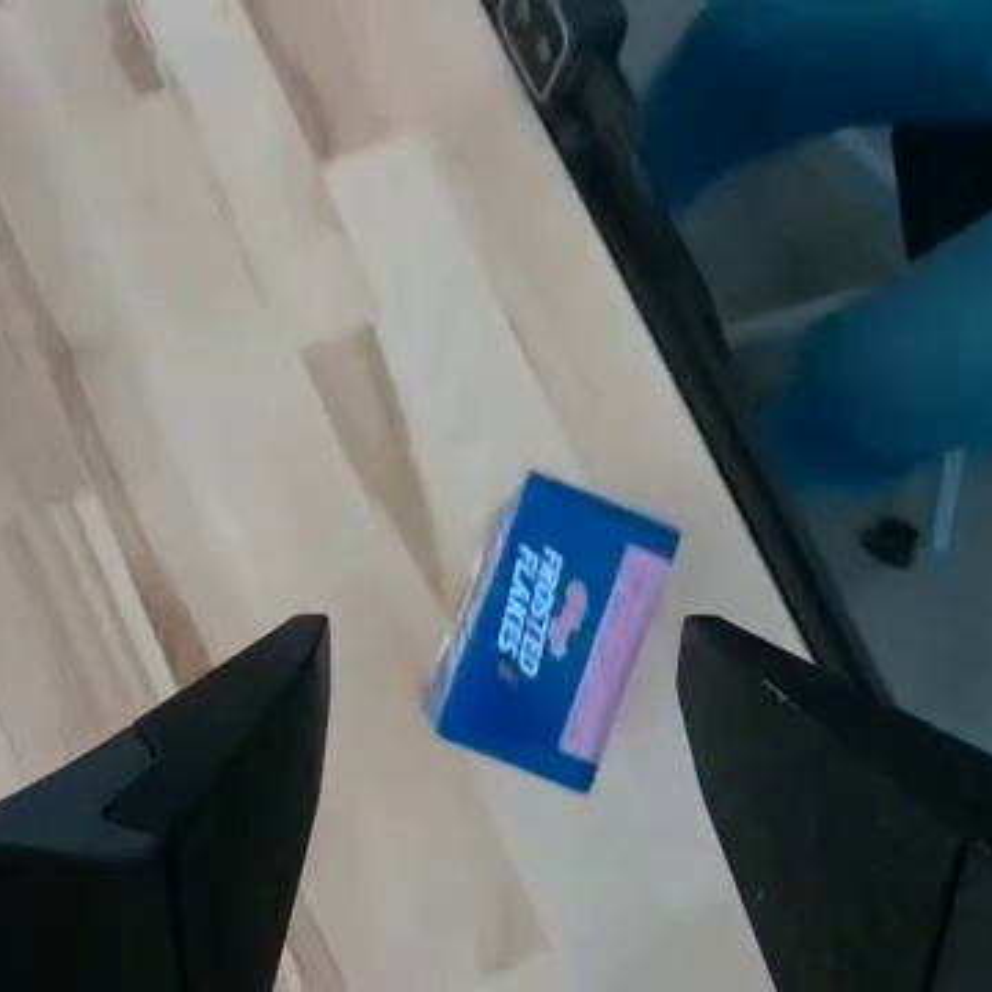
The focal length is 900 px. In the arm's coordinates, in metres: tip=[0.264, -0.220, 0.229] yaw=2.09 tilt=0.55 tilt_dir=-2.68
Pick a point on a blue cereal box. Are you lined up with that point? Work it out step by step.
Blue cereal box: at (555, 629)
Where the gripper would land: (461, 671)
Offset right in the image ≈ 0.024 m
Offset up in the image ≈ 0.010 m
Image right, in the arm's axes = (cos(yaw), sin(yaw)) = (cos(2.09), sin(2.09)) = (-0.496, 0.868)
Image up, in the arm's axes = (-sin(yaw), cos(yaw)) = (-0.868, -0.496)
Move = offset right × image right + offset up × image up = 0.024 × (-0.496, 0.868) + 0.010 × (-0.868, -0.496) = (-0.021, 0.016) m
Goal = tip + move = (0.264, -0.220) + (-0.021, 0.016) = (0.243, -0.204) m
Distance to move = √((-0.021)² + 0.016²) = 0.026 m
Lined up (within 0.02 m)? 0.026 ≥ 0.02, so no
